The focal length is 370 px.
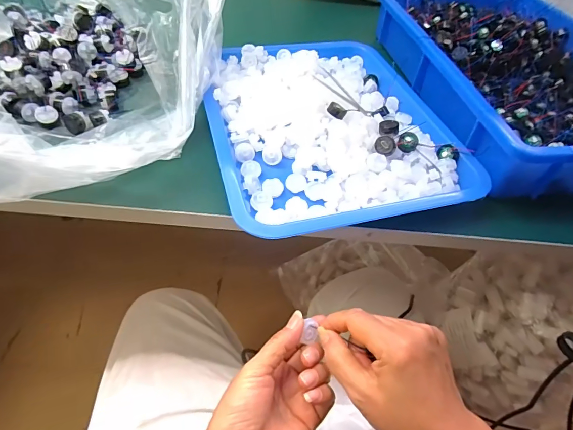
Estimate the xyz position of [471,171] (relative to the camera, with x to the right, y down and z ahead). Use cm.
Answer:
(19.2, -4.5, 37.3)

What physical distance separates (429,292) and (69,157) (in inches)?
23.20

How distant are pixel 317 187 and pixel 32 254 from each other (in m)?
1.20

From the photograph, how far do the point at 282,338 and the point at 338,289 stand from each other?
1.091ft

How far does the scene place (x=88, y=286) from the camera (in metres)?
1.26

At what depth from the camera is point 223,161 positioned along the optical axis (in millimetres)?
352

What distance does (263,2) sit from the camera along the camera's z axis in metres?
0.81

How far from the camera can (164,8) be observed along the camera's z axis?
46.9 cm

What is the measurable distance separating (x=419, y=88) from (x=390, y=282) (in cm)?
30.1

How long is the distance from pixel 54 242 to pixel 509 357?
4.276 feet

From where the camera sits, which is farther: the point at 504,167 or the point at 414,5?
the point at 414,5

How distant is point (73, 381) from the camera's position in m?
0.92

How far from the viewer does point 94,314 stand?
40.65 inches

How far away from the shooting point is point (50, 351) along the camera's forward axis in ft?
3.11

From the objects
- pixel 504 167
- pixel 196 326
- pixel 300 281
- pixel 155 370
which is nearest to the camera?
pixel 504 167

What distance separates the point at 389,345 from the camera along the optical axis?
0.26m

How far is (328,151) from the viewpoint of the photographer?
0.39 meters

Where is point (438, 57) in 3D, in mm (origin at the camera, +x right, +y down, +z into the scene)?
(183, -189, 432)

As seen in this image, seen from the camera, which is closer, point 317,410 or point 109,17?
point 317,410

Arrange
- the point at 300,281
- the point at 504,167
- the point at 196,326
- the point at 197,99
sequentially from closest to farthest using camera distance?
the point at 504,167
the point at 197,99
the point at 196,326
the point at 300,281

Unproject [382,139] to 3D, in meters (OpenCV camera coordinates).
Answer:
(0.103, -0.080, 0.386)

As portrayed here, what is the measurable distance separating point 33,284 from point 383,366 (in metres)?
1.29
